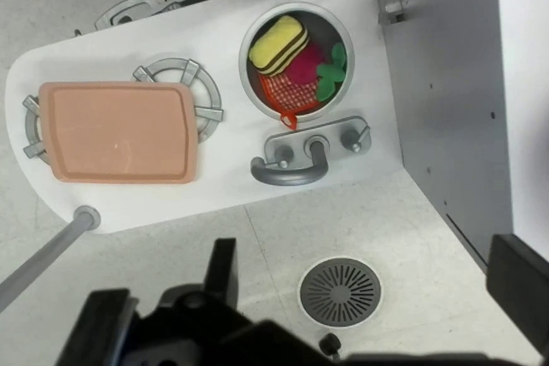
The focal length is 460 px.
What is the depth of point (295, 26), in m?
0.635
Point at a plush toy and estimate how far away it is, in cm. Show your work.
Pixel: (275, 40)
Edges: (256, 68), (300, 24)
Span in the image = √((300 - 256)² + (68 - 24)²) = 62 px
Actual span ≈ 8.5 cm
Depth = focal length · actual span / span in the image = 460 · 8.5 / 62 = 63.1 cm
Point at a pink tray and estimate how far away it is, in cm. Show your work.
Pixel: (121, 132)
Edges: (42, 132), (196, 132)
Span in the image = 196 - 42 = 154 px
Actual span ≈ 22.7 cm
Depth = focal length · actual span / span in the image = 460 · 22.7 / 154 = 67.8 cm
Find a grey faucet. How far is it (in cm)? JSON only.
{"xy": [292, 175], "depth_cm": 56.2}
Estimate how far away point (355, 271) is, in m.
1.247
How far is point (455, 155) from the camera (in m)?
0.422
